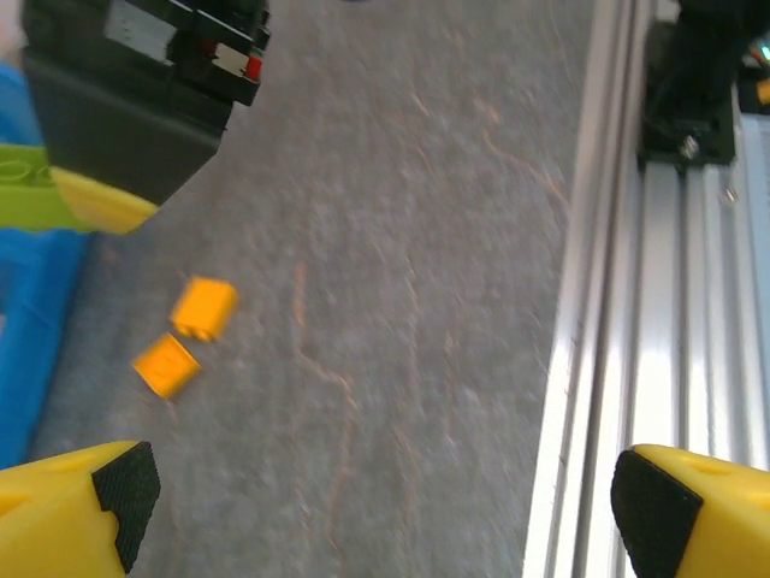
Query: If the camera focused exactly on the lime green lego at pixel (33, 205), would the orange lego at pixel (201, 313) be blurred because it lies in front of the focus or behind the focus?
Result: Behind the focus
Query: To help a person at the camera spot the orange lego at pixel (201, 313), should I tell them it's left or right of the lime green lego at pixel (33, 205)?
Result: Right
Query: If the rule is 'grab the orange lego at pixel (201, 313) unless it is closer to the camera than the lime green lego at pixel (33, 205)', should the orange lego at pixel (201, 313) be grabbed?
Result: Yes
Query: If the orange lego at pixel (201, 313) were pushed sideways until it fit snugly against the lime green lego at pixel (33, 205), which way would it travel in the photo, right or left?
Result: Left
